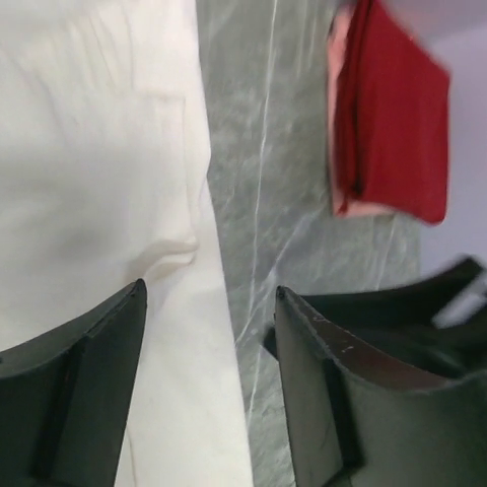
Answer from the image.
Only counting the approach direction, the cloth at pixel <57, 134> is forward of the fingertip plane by 101 millimetres.
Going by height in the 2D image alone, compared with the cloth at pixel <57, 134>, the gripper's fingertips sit lower.
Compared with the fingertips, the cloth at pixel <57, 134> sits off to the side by 87 millimetres left.
